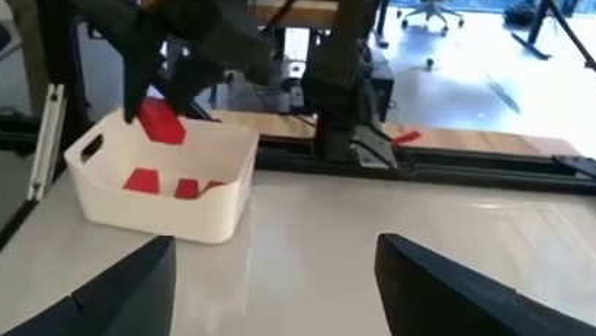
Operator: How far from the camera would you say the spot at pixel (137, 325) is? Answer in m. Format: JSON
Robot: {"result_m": 0.070}
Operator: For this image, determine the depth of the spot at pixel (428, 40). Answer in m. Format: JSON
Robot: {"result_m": 4.139}
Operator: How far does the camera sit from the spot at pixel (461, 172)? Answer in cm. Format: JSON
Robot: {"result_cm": 66.6}
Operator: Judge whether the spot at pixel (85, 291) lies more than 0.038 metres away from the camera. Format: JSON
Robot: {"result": true}
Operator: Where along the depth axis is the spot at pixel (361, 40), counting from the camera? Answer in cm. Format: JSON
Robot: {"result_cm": 57.8}
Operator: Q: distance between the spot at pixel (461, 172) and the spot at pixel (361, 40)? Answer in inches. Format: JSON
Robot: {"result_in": 9.1}
